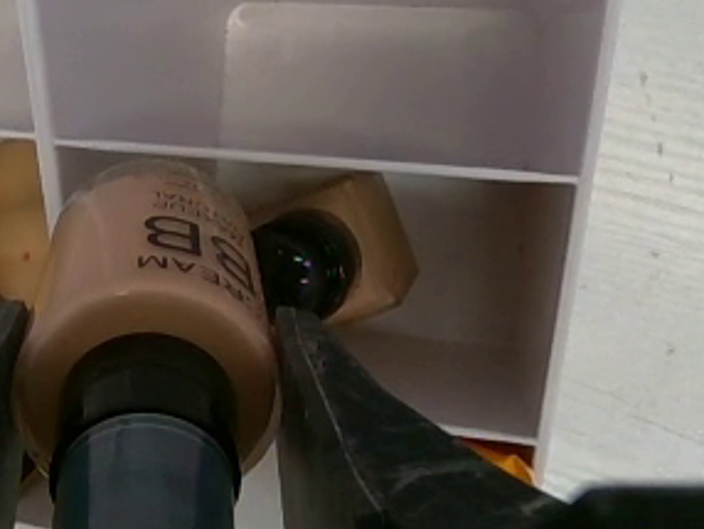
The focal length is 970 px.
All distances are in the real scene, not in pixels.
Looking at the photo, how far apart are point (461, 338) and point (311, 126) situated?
7.3 centimetres

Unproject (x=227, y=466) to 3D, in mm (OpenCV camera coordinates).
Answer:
(-15, 24, 114)

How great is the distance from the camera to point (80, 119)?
7.15 inches

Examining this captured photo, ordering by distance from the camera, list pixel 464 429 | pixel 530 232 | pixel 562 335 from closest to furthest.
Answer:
pixel 562 335, pixel 464 429, pixel 530 232

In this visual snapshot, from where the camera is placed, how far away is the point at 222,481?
0.360ft

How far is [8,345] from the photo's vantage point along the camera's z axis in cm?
12.1

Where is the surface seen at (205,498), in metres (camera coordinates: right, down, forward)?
(-0.016, 0.025, 0.104)

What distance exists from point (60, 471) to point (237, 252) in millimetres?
48

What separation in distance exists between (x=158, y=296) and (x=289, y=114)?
0.544 feet

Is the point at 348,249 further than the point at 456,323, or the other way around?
the point at 456,323

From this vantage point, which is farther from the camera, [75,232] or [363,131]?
[363,131]

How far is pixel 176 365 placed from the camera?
0.394ft

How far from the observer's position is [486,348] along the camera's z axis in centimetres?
27.8

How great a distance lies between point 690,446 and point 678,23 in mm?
111

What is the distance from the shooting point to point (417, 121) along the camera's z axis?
0.909 ft

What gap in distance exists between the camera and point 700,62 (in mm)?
265

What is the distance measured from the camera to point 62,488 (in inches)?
4.20

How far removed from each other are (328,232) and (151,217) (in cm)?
7.3

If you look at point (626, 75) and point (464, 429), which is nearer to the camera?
point (464, 429)

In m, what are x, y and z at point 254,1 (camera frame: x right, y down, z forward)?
(-0.028, -0.076, 0.277)

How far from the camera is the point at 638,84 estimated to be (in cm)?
26.8

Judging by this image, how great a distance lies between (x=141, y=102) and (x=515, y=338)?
0.12 m

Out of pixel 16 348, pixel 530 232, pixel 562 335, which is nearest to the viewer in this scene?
pixel 16 348
